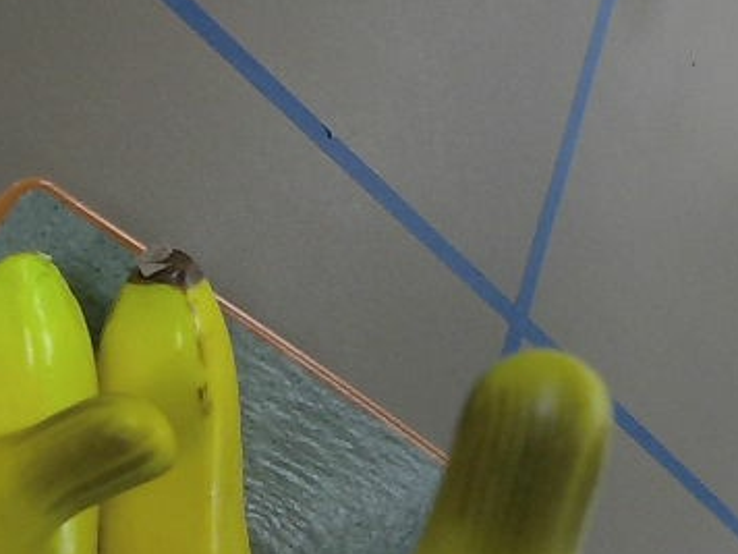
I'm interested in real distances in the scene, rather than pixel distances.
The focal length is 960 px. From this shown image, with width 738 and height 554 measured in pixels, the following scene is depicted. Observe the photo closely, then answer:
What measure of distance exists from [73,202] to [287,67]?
11.2 centimetres

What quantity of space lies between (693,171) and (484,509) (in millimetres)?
522

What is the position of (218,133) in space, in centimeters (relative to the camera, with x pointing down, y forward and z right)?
(-5.2, 34.3, -5.4)

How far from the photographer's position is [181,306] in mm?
222

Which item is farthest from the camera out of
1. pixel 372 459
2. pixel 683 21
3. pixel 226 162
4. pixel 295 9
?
pixel 683 21

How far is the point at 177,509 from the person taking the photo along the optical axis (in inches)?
8.79

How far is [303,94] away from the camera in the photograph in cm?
37.6

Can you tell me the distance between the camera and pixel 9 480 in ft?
0.528

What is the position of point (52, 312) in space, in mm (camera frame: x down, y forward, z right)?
(7, 198, -66)

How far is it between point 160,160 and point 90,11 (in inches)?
2.15

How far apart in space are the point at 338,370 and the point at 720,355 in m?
0.308

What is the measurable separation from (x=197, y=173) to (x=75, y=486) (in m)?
0.186

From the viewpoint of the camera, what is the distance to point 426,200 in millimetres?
419

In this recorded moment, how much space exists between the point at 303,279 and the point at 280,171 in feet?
0.137

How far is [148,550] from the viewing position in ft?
0.734

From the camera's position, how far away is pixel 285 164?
1.193 feet

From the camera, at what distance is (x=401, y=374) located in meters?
0.393

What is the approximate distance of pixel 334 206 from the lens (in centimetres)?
37.9

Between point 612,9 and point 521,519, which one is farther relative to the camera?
point 612,9

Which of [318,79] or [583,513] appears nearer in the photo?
[583,513]

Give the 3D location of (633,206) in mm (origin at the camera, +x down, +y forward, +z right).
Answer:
(-39, 543, 145)

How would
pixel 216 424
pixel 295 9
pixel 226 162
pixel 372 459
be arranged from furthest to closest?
pixel 295 9, pixel 226 162, pixel 372 459, pixel 216 424

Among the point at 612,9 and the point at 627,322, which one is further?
the point at 612,9
